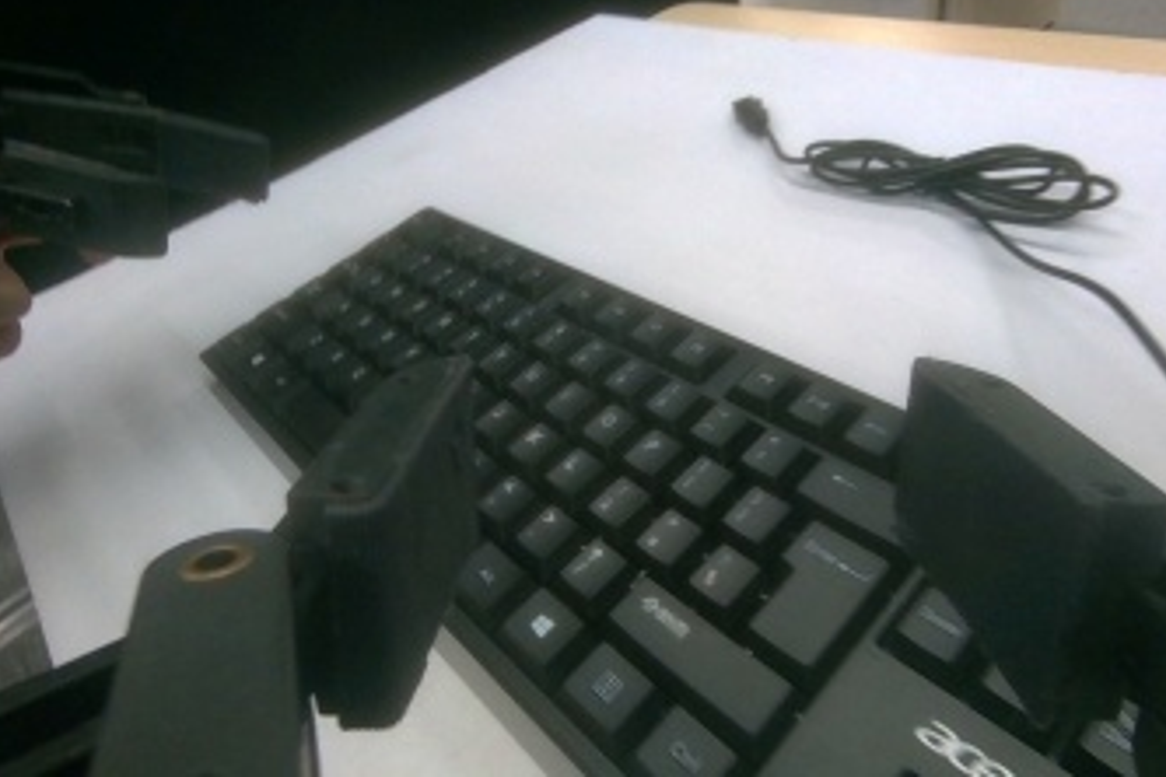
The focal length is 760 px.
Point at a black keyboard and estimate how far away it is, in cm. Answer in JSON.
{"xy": [698, 610], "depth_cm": 18.7}
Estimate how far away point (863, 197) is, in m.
0.341
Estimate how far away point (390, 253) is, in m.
0.347
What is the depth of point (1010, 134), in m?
0.357
